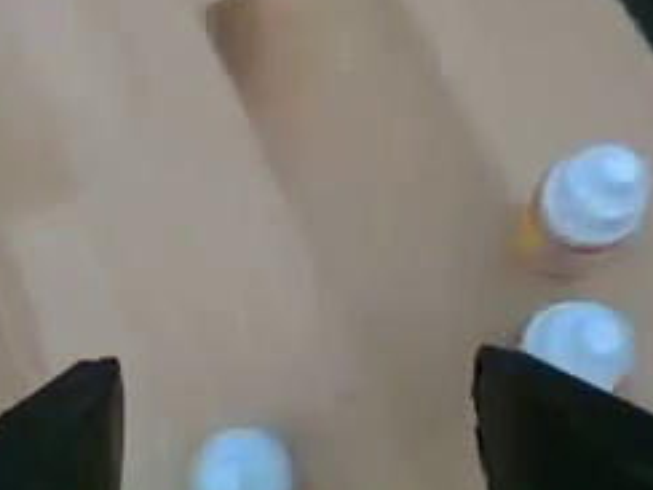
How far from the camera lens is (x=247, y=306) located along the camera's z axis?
0.20m

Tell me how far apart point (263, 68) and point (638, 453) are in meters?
0.15

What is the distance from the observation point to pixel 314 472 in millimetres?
190

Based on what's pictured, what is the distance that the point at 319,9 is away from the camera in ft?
0.71

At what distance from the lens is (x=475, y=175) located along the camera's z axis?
204 mm

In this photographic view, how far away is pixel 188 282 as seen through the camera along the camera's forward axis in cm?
20.1

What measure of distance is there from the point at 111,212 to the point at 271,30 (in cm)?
6.0

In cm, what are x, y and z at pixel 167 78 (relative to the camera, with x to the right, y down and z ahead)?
(-4.0, -4.1, 21.3)

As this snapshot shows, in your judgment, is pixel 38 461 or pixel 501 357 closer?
pixel 38 461

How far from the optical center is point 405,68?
0.21 meters

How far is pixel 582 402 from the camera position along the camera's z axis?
0.302ft

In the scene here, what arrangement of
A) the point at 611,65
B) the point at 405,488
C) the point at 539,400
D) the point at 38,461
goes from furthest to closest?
the point at 611,65, the point at 405,488, the point at 539,400, the point at 38,461

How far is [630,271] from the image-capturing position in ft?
0.65

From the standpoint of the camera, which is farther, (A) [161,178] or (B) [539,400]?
(A) [161,178]

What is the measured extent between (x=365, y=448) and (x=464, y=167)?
67 mm

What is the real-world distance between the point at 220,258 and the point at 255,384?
0.03m

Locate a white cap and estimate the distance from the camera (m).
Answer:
[242,475], 0.149 m

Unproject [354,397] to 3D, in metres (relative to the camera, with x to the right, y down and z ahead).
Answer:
(0.005, 0.033, 0.194)
